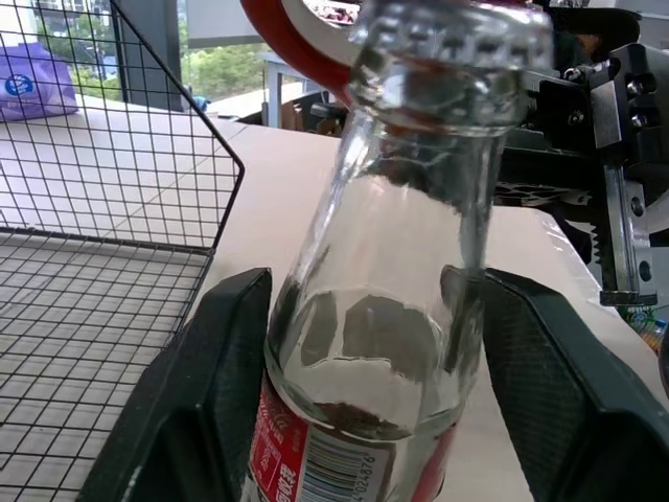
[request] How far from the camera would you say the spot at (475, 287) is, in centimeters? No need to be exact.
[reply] 9
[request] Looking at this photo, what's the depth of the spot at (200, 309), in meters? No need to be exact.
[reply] 0.08
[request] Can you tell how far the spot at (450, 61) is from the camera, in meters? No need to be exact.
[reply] 0.07
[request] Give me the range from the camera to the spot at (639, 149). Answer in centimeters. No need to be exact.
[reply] 12
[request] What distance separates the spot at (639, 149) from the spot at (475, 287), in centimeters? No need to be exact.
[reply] 8
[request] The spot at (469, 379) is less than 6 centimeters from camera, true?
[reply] no
